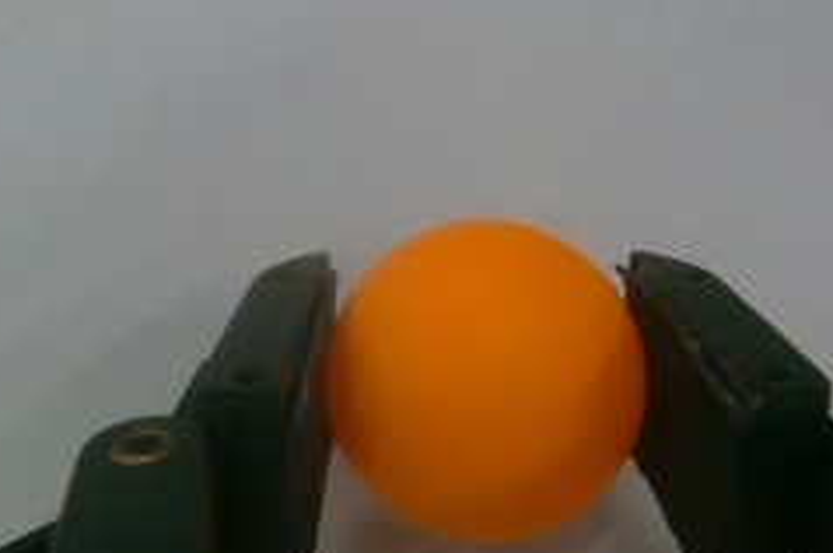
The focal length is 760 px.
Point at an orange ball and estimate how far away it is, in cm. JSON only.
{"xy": [484, 390], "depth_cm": 7.2}
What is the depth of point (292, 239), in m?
0.14
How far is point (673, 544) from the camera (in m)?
0.11
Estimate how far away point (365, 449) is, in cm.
8.3
